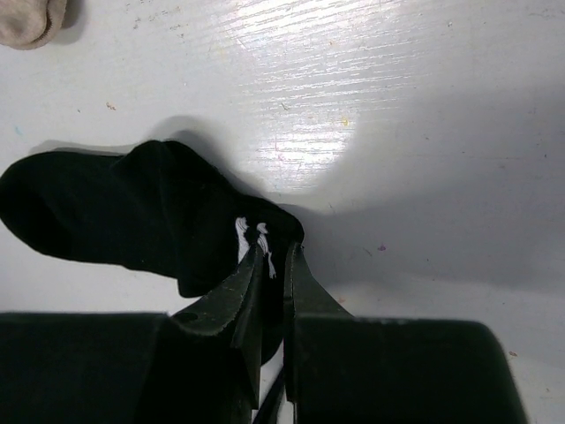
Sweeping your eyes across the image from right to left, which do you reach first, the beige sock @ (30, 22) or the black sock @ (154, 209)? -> the black sock
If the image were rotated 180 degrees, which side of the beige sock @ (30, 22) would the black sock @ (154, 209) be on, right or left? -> left
